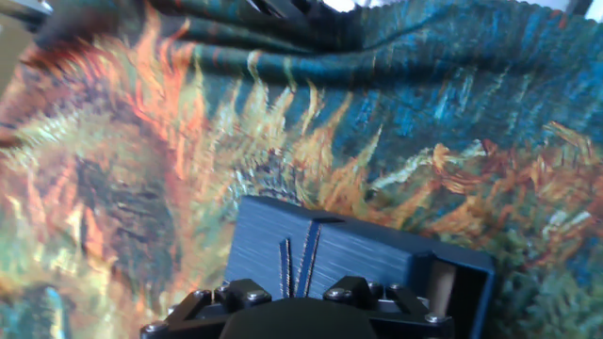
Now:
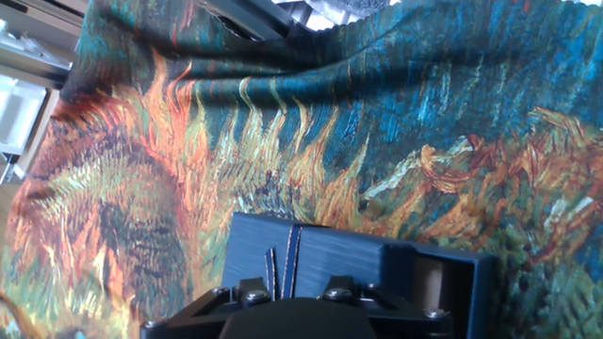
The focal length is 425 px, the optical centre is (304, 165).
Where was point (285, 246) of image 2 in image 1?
[302, 239]
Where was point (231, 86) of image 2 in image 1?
[238, 56]
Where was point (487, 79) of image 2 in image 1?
[509, 87]
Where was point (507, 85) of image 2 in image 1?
[527, 95]
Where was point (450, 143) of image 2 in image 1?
[465, 146]
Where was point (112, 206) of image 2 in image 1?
[91, 164]
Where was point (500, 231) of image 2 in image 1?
[502, 234]
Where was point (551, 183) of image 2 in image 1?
[555, 195]
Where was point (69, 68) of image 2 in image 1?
[47, 11]
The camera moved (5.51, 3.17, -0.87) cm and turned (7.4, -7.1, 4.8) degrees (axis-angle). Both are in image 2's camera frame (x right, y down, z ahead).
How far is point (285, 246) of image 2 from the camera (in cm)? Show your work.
Same point in image 1: (302, 239)
Lens distortion: small
Corrected for the turn = (302, 239) rotated by (-7.4, 7.1, -4.8) degrees = (365, 296)
Disparity in x = 365 - 285 = 80 px
Pixels from centre = 365 - 304 = 61 px
Depth = (focal length * move right - pixels from centre * move ahead) / disparity = (425 * 5.51 - 61 * (-0.87)) / 80 = (2341.75 - (-53.07)) / 80 = 2394.82 / 80 = 29.9 cm
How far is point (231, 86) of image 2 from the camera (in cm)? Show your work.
Same point in image 1: (238, 56)
Lens distortion: small
Corrected for the turn = (238, 56) rotated by (-7.4, 7.1, -4.8) degrees = (286, 117)
Disparity in x = 286 - 231 = 55 px
Pixels from centre = 286 - 304 = -18 px
Depth = (focal length * move right - pixels from centre * move ahead) / disparity = (425 * 5.51 - (-18) * (-0.87)) / 55 = (2341.75 - 15.66) / 55 = 2326.09 / 55 = 42.3 cm
